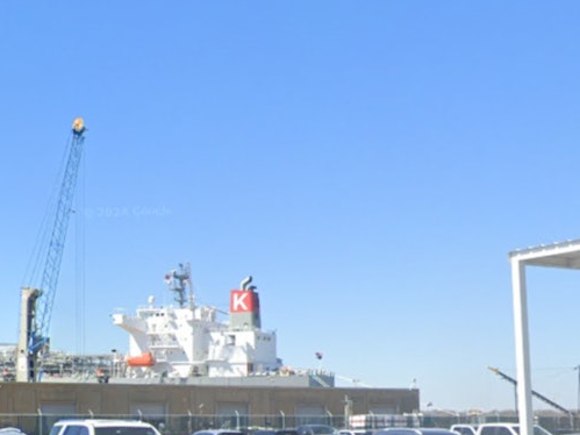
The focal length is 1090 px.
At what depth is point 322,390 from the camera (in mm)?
70688

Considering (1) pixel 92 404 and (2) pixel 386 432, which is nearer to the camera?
(2) pixel 386 432

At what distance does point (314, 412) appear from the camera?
227ft

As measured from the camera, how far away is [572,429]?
5016cm

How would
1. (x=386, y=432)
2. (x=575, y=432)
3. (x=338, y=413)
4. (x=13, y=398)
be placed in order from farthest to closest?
(x=338, y=413)
(x=13, y=398)
(x=575, y=432)
(x=386, y=432)

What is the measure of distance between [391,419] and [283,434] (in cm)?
1445

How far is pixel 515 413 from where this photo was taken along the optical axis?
69.1 m

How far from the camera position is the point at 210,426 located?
57340 millimetres

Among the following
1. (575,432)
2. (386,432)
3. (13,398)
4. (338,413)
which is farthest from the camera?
(338,413)

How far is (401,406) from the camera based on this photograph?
7609 centimetres

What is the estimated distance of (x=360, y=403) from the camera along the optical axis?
240 ft

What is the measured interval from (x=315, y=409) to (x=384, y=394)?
24.1 feet

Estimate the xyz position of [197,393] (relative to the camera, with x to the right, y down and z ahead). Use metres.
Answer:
(-5.67, 10.74, 65.86)

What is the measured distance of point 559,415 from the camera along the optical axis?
6231cm

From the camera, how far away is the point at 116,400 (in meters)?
62.5

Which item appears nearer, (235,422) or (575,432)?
(575,432)

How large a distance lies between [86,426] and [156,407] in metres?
42.9

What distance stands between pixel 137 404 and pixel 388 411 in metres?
20.0

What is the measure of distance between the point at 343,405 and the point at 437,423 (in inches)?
587

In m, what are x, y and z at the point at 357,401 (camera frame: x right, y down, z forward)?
(4.53, 12.39, 73.02)

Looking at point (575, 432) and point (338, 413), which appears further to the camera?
point (338, 413)

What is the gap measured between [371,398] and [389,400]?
6.82ft

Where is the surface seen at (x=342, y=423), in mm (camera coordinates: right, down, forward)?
(3190, 12600, 66264)
